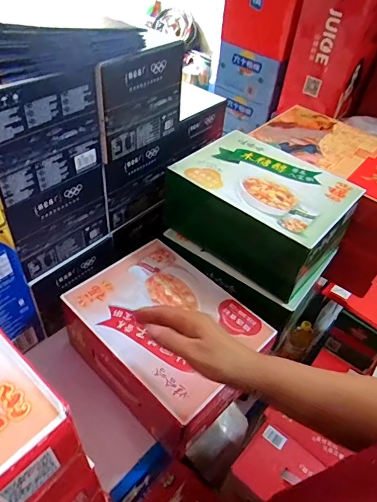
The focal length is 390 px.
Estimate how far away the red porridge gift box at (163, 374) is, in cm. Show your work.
Opposite edges: (92, 276), (226, 408)
Physical span ~ 30.3 cm
Span in the image = sqrt((226 - 92)**2 + (408 - 276)**2) = 188 px
Depth = focal length * physical span / span in the image = 390 * 30.3 / 188 = 62.9 cm
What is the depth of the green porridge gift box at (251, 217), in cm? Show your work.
Opposite edges: (186, 156), (331, 251)
Physical span ~ 30.7 cm
Span in the image = sqrt((331 - 186)**2 + (251 - 156)**2) = 173 px
Depth = focal length * physical span / span in the image = 390 * 30.7 / 173 = 69.2 cm
